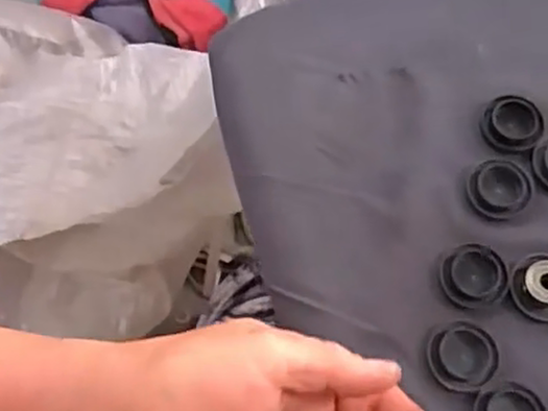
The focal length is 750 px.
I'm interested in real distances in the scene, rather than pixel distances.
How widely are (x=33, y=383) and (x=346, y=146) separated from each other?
0.198 m

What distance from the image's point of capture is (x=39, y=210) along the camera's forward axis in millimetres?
514

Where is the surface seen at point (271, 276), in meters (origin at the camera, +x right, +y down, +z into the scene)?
(-0.001, 0.036, 0.383)

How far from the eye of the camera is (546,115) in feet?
1.340

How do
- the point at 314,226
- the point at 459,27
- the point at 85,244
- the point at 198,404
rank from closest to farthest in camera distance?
the point at 198,404 → the point at 314,226 → the point at 459,27 → the point at 85,244

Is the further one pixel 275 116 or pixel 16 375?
pixel 275 116

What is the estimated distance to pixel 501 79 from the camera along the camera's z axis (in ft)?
1.379

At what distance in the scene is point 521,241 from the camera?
1.248 ft

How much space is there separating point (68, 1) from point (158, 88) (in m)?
0.361

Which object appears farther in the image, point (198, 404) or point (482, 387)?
point (482, 387)

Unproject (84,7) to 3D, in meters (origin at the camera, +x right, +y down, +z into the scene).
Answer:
(-0.224, -0.233, 0.888)

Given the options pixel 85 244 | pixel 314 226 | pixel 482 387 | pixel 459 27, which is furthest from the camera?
pixel 85 244

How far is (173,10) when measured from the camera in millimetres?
869

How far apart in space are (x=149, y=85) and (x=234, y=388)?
35.8 centimetres

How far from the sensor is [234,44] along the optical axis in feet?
1.464

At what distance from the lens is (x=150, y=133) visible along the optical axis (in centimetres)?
56.9

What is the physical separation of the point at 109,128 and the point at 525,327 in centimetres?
33.7

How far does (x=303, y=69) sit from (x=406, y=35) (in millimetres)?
62

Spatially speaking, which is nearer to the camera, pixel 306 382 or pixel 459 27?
pixel 306 382

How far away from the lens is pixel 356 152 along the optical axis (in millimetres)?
401

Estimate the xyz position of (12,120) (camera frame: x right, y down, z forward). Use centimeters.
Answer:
(-19.1, -6.2, 54.8)

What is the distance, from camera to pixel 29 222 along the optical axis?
0.508 m

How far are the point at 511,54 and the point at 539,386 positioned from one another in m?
0.187
